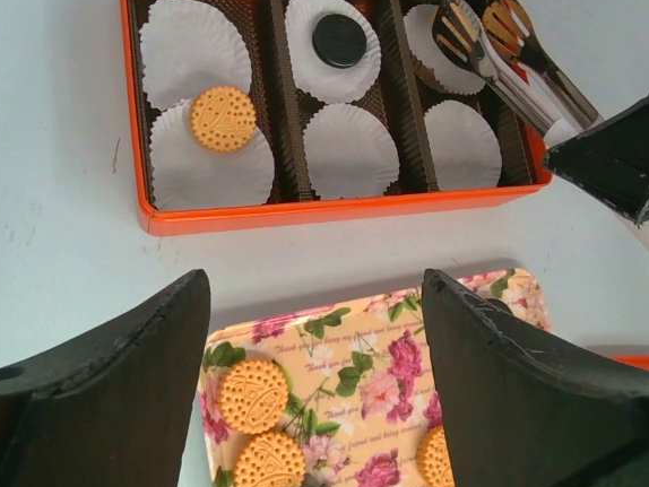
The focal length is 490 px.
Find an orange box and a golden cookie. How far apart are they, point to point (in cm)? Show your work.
Orange box: pixel (163, 222), depth: about 29.5 cm
Golden cookie: pixel (269, 467), depth: about 31.5 cm
Difference across the image: about 17.2 cm
Depth difference = 31.5 - 29.5 = 2.0 cm
Distance = sqrt(difference across the image^2 + depth difference^2) = sqrt(17.2^2 + 2.0^2) = 17.3 cm
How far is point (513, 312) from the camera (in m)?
0.421
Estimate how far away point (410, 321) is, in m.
0.384
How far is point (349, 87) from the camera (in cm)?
39.8
